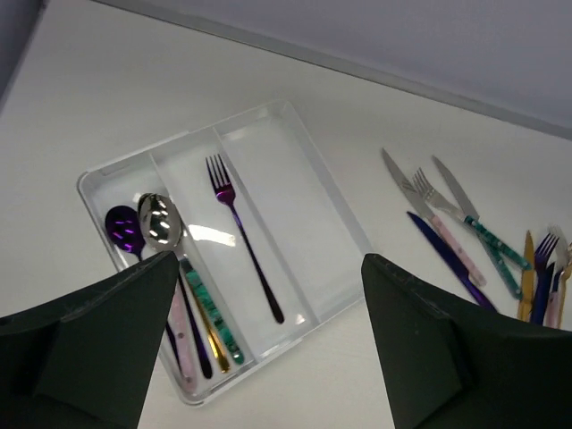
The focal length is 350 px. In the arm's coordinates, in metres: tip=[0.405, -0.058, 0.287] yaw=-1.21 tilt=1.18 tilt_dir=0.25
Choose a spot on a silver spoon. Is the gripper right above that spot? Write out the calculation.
Silver spoon: at (159, 219)
Spot straight below the gripper: (221, 297)
Offset right in the picture ≈ -0.073 m
Offset up in the picture ≈ 0.079 m
Picture right, in the arm's axes = (cos(yaw), sin(yaw)) = (cos(-1.21), sin(-1.21)) = (0.353, -0.936)
Picture up, in the arm's axes = (-sin(yaw), cos(yaw)) = (0.936, 0.353)
Move = offset right × picture right + offset up × picture up = -0.073 × (0.353, -0.936) + 0.079 × (0.936, 0.353) = (0.048, 0.096) m
New position = tip + move = (0.405, -0.058) + (0.048, 0.096) = (0.453, 0.038) m
Distance to move = √(0.048² + 0.096²) = 0.107 m
Lined up (within 0.02 m)? 0.107 ≥ 0.02, so no
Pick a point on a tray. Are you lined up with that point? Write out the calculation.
Tray: at (308, 240)
Spot straight below the gripper: (221, 297)
Offset right in the picture ≈ 0.104 m
Offset up in the picture ≈ 0.071 m
Picture right, in the arm's axes = (cos(yaw), sin(yaw)) = (cos(-1.21), sin(-1.21)) = (0.353, -0.936)
Picture up, in the arm's axes = (-sin(yaw), cos(yaw)) = (0.936, 0.353)
Move = offset right × picture right + offset up × picture up = 0.104 × (0.353, -0.936) + 0.071 × (0.936, 0.353) = (0.103, -0.072) m
New position = tip + move = (0.405, -0.058) + (0.103, -0.072) = (0.508, -0.130) m
Distance to move = √(0.103² + (-0.072)²) = 0.126 m
Lined up (within 0.02 m)? 0.126 ≥ 0.02, so no
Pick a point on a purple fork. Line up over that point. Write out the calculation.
Purple fork: at (223, 188)
Spot straight below the gripper: (221, 297)
Offset right in the picture ≈ -0.004 m
Offset up in the picture ≈ 0.130 m
Picture right, in the arm's axes = (cos(yaw), sin(yaw)) = (cos(-1.21), sin(-1.21)) = (0.353, -0.936)
Picture up, in the arm's axes = (-sin(yaw), cos(yaw)) = (0.936, 0.353)
Move = offset right × picture right + offset up × picture up = -0.004 × (0.353, -0.936) + 0.130 × (0.936, 0.353) = (0.120, 0.050) m
New position = tip + move = (0.405, -0.058) + (0.120, 0.050) = (0.525, -0.008) m
Distance to move = √(0.120² + 0.050²) = 0.130 m
Lined up before moving (within 0.02 m)? 0.130 ≥ 0.02, so no
